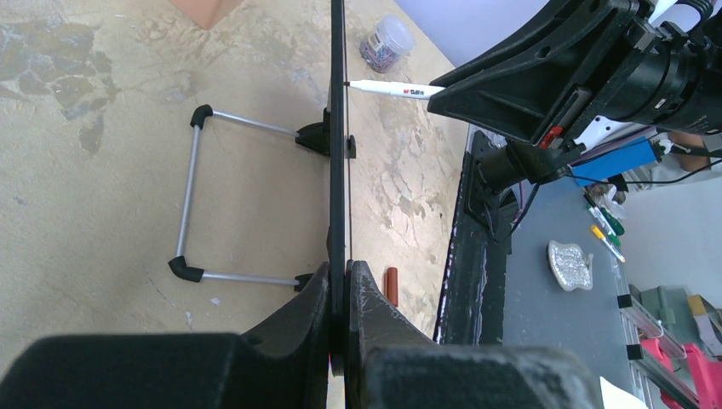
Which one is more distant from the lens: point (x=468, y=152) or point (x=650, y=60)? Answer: I'd go with point (x=468, y=152).
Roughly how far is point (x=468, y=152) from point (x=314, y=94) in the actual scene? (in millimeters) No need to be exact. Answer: Somewhere around 303 millimeters.
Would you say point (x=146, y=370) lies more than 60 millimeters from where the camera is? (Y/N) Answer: N
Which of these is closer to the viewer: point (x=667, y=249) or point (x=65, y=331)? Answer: Point (x=65, y=331) is closest.
